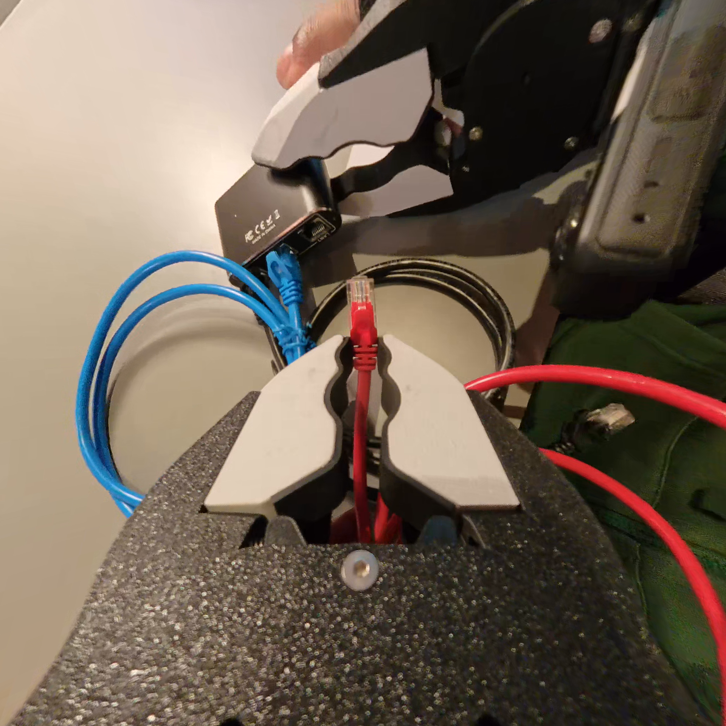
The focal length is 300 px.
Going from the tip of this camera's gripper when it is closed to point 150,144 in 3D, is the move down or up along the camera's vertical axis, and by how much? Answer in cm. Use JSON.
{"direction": "up", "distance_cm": 16.0}

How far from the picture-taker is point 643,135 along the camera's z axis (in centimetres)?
8.0

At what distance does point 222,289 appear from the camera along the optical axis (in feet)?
0.538

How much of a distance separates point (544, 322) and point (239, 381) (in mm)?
174

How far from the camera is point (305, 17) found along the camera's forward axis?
0.243 meters

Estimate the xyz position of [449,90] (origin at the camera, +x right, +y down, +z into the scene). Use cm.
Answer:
(3.2, -10.2, 11.4)

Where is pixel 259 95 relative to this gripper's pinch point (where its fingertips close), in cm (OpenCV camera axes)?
(-7.8, -19.3, 8.8)

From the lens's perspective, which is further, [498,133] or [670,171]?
[498,133]

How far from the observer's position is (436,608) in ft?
0.149

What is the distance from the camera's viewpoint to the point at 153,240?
21.5 cm

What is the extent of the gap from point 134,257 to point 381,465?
238 mm

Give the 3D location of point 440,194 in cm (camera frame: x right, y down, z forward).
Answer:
(4.2, -9.1, 16.5)

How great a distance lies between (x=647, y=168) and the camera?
7.8 centimetres

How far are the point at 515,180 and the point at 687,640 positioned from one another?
0.796ft

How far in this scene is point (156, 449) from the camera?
0.179 m

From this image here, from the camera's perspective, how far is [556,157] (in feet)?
0.449

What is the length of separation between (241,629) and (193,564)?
0.016m

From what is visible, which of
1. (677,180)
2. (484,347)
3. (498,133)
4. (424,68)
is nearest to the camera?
(677,180)

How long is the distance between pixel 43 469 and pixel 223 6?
38.5 centimetres

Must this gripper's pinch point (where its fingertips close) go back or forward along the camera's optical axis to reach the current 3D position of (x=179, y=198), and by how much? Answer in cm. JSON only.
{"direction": "forward", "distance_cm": 7.6}

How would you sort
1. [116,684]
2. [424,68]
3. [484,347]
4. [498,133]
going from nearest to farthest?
[116,684]
[424,68]
[498,133]
[484,347]

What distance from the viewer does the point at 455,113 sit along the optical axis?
151mm

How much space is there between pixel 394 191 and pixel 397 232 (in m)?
0.028

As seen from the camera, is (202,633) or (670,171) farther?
(670,171)

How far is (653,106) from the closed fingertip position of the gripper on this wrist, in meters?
0.115

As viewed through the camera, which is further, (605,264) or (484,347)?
(484,347)

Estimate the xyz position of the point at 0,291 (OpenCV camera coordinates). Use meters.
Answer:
(-0.267, -0.053, 0.224)
